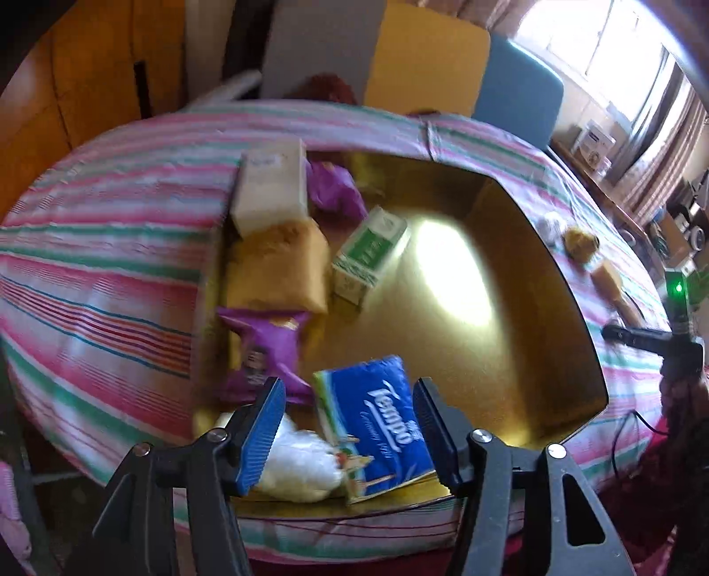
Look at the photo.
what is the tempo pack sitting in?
the big open box
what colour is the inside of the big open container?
shiny gold
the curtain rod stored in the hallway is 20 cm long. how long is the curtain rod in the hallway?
the curtain rod in the hallway is 20 cm long.
closer to camera: the blue Tempo tissue pack located at [377, 425] or the yellow sponge located at [275, 265]?
the blue Tempo tissue pack
Along the viewing direction, how far away is the white box located at [272, 186]?
7.0 inches
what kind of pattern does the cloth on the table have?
it has stripes in several colours.
